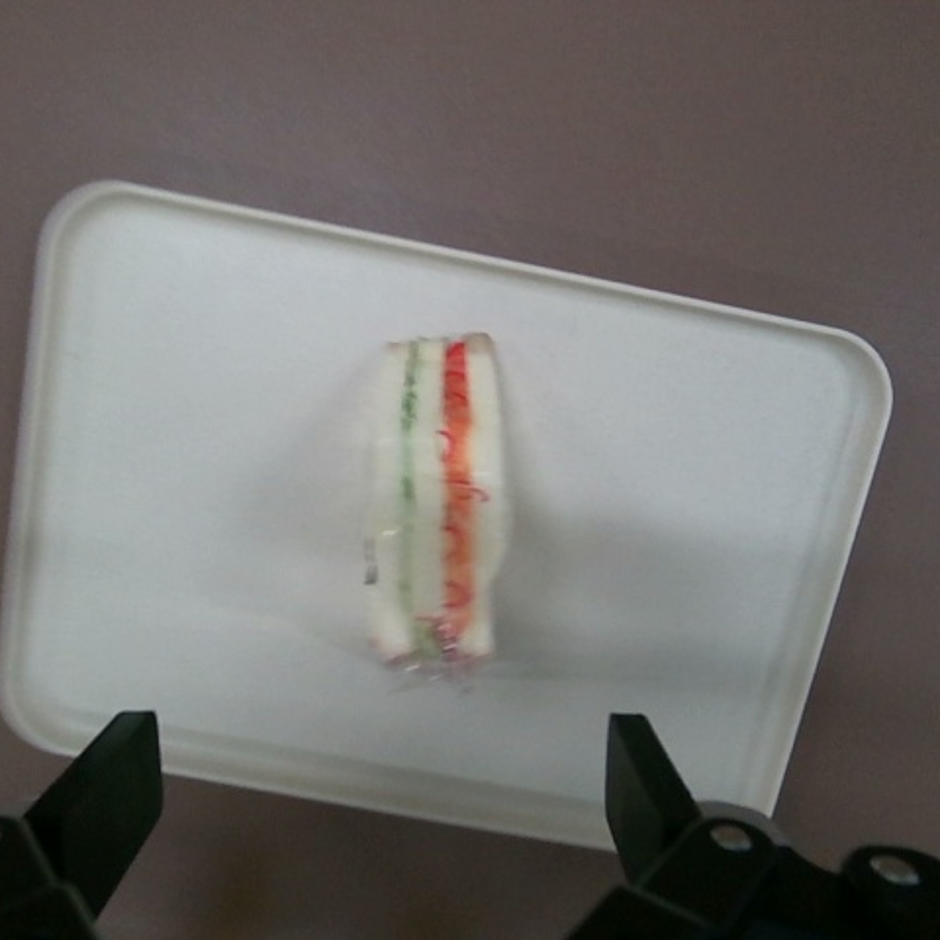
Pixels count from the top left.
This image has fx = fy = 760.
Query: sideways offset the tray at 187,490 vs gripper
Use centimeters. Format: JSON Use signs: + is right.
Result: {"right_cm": -10.7}
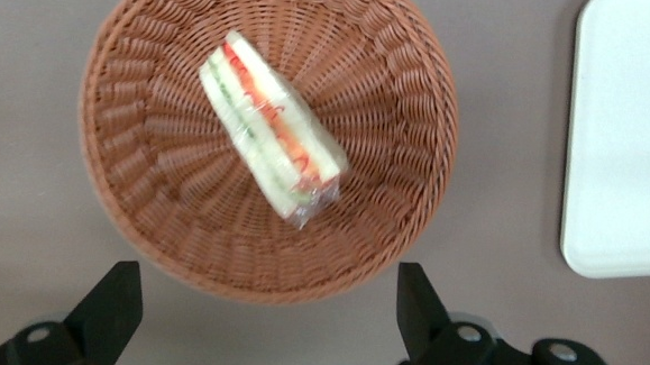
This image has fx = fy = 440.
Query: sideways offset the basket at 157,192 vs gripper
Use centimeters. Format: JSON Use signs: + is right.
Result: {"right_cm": -11.8}
